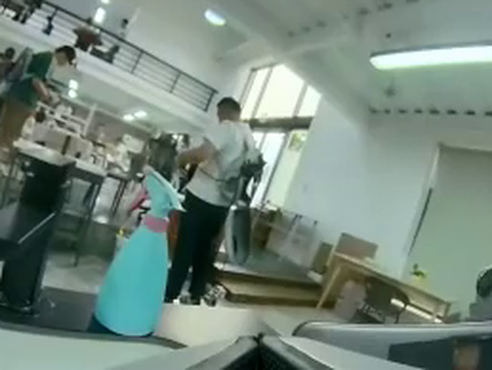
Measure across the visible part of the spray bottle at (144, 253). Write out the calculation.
True span ≈ 6.3 cm
Edges: (120, 246), (169, 262)
Apparent span = √((169 - 120)² + (262 - 246)²) = 52 px
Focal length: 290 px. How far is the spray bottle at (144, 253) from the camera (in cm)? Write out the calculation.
Depth = focal length × true span / apparent span = 290 × 6.3 / 52 = 35.1 cm
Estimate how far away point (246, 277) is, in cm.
314.8
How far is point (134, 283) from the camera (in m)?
0.321
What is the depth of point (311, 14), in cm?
255.4
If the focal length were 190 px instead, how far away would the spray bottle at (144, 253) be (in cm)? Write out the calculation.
Depth = focal length × true span / apparent span = 190 × 6.3 / 52 = 23.0 cm
